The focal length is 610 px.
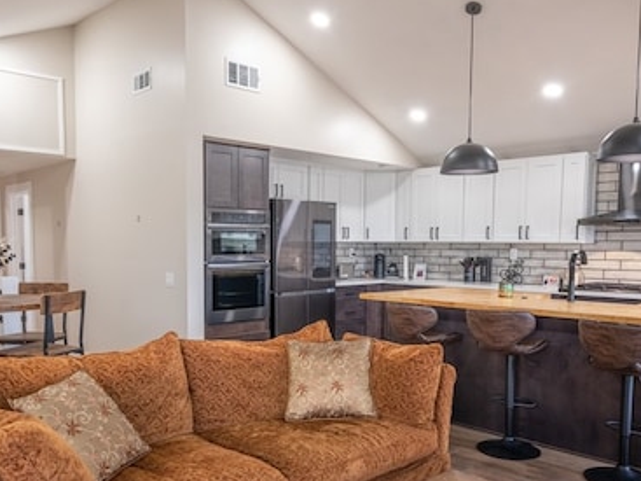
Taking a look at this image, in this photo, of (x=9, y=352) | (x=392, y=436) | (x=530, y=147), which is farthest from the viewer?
(x=530, y=147)

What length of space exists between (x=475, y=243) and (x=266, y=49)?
344cm

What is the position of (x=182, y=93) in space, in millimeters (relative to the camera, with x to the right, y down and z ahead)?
(-1200, -1257, 5282)

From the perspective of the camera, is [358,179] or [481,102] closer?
[481,102]

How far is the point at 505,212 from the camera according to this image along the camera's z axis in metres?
6.99

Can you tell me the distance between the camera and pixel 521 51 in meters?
5.60

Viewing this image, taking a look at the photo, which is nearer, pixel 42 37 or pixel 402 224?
pixel 42 37

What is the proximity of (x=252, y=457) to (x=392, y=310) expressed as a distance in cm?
212

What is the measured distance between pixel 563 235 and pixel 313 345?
167 inches

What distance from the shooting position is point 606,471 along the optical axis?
12.2 feet

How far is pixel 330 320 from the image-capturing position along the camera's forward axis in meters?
6.68

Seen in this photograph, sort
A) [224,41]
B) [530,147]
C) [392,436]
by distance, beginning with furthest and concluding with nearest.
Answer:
[530,147]
[224,41]
[392,436]

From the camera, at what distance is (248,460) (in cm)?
242

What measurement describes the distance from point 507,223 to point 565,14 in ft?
8.13

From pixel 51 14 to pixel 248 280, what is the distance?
3.21 meters

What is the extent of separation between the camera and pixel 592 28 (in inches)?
201

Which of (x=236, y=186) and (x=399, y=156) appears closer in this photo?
(x=236, y=186)

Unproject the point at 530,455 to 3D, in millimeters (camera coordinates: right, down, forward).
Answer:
(1352, 1399, 3962)

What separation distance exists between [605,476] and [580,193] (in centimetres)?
355

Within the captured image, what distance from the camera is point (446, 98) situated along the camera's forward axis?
21.5ft

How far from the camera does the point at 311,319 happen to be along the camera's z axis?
21.0 feet

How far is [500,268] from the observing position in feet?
24.3

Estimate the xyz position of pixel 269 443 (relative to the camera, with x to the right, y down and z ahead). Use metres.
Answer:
(-0.23, 0.91, 2.66)
